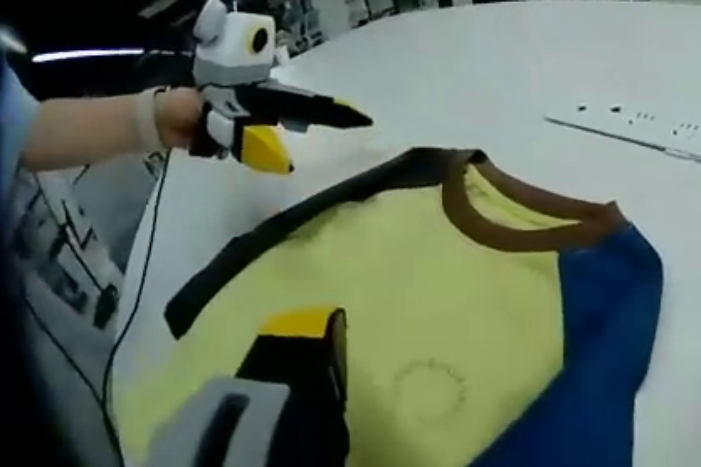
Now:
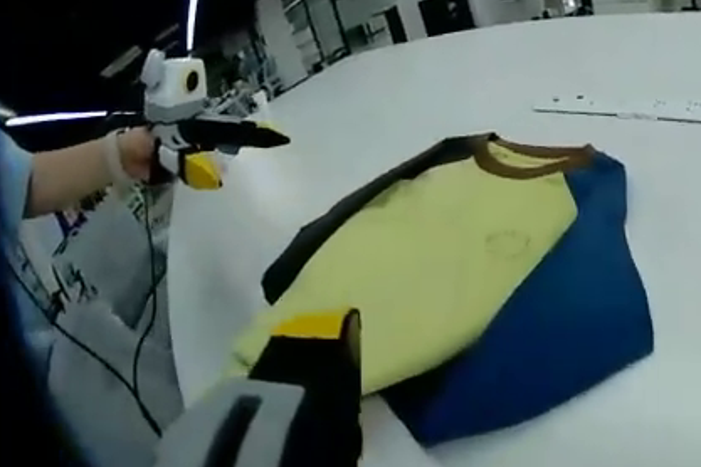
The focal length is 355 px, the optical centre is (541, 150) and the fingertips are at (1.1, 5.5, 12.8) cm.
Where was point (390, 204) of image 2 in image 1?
[319, 238]
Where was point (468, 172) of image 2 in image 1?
[424, 212]
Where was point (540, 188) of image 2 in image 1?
[513, 275]
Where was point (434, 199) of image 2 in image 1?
[372, 246]
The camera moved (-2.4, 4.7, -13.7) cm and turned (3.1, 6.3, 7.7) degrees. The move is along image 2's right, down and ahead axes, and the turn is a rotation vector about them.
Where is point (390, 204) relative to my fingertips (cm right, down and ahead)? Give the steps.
Same point in image 1: (319, 238)
Lens distortion: too large to triangulate
Depth ≈ 33.2 cm
Right of the camera ≈ -15.1 cm
Down from the camera ≈ 5.4 cm
Offset = (right, down, depth) - fingertips = (-15.1, 5.4, 33.2) - (1.1, 5.5, 12.8) = (-16.2, -0.1, 20.4) cm
Is that point where the fingertips would close? no
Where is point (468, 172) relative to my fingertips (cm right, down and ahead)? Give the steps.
Same point in image 1: (424, 212)
Lens distortion: small
With the camera's turn undone = (424, 212) rotated by (-3.1, -6.3, -7.7) degrees = (389, 254)
Disparity in y = 254 - 172 = 82 px
Pixels from centre = 254 - 150 = 104 px
Depth = (focal length * move down - pixels from centre * move ahead) / disparity = (355 * 4.7 - 104 * (-13.7)) / 82 = (1668.5 - (-1424.8)) / 82 = 3093.3 / 82 = 37.7 cm
Right of the camera ≈ -7.9 cm
Down from the camera ≈ 2.3 cm
Offset = (right, down, depth) - fingertips = (-7.9, 2.3, 37.7) - (1.1, 5.5, 12.8) = (-9.0, -3.2, 24.9) cm
Is that point where the fingertips would close? no
